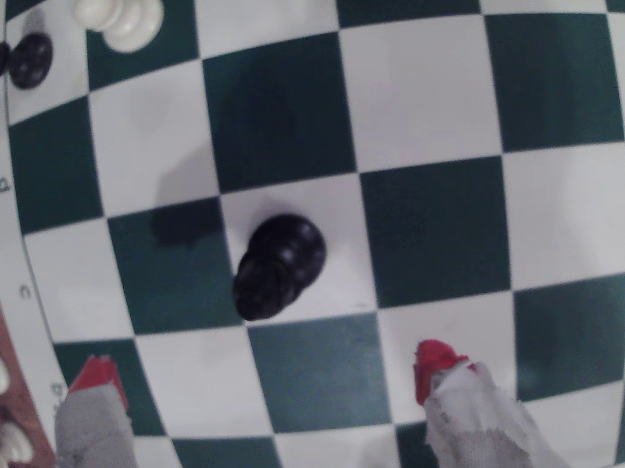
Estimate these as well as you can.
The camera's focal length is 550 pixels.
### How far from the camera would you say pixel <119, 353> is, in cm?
about 15.9 centimetres

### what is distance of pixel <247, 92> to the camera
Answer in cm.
about 13.6 centimetres

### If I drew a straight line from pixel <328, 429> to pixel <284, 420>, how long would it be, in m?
about 0.014 metres

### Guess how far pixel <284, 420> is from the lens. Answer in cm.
about 15.6 centimetres

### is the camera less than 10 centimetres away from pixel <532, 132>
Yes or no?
no

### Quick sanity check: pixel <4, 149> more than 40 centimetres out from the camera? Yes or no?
no

